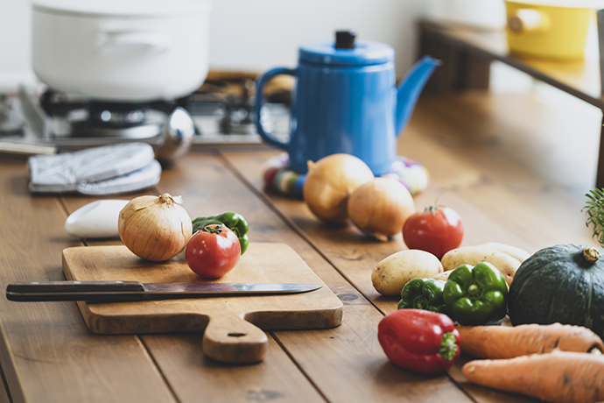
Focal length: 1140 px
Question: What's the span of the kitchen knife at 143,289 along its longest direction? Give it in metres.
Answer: It's about 0.307 metres long.

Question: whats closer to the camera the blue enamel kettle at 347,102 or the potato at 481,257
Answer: Closer: the potato

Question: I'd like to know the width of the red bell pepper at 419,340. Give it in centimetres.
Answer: Approximately 5.5 centimetres.

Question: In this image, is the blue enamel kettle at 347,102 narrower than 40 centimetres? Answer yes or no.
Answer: Yes.

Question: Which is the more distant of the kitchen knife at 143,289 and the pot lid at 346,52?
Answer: I think the pot lid.

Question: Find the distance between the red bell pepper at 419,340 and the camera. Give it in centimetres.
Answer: 104.3 centimetres.

